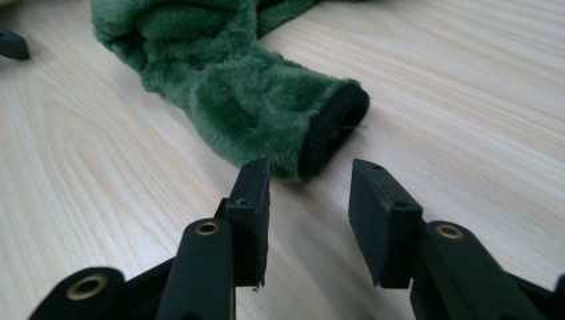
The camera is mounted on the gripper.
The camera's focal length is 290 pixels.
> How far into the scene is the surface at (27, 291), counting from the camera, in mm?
127 mm
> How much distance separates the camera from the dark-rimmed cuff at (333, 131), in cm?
11 cm
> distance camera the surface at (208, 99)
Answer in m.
0.14 m
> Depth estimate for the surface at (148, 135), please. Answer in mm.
161 mm
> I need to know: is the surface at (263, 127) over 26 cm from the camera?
nope
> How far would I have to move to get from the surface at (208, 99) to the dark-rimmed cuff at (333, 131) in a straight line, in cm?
6 cm
